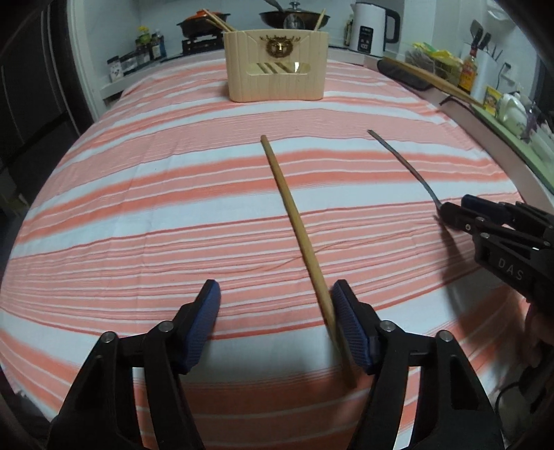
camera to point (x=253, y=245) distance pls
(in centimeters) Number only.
14.3
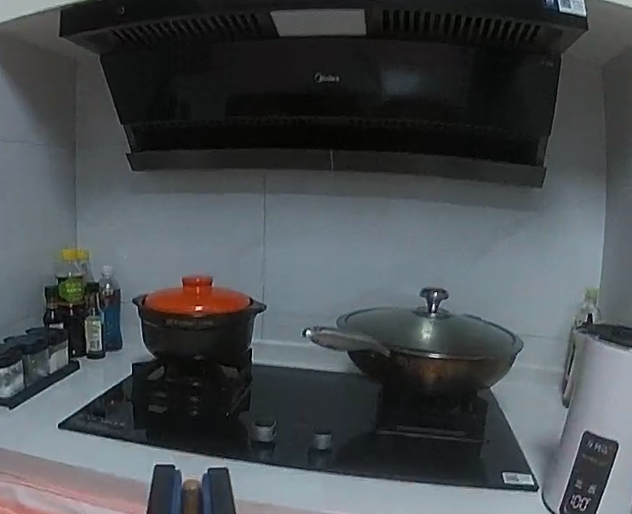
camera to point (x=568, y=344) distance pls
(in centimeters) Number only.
111.7
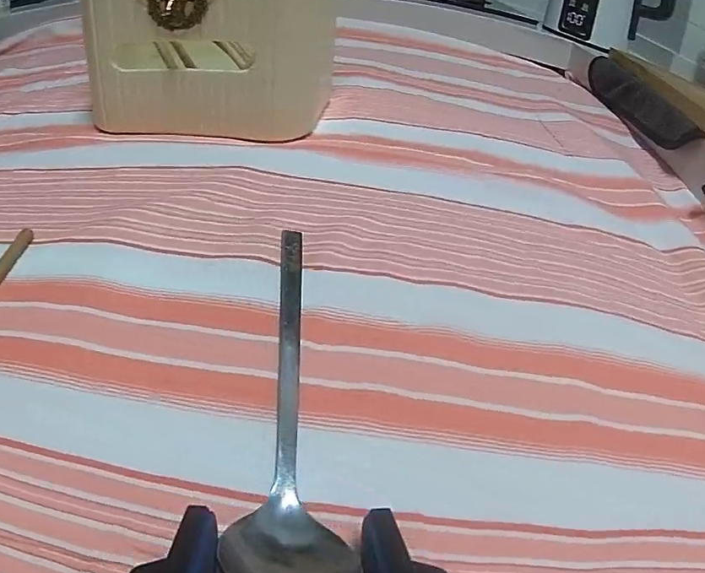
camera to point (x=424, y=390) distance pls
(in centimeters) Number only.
17.5
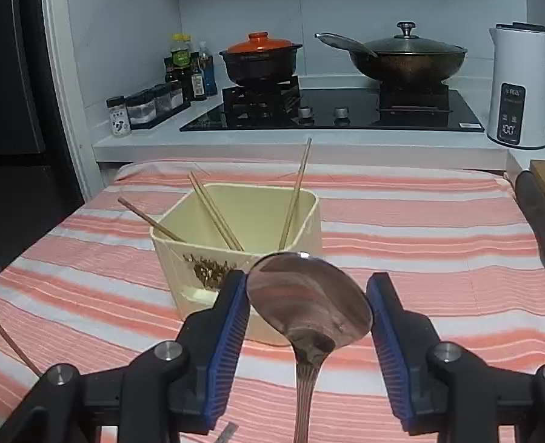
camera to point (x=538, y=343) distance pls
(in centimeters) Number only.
30.4
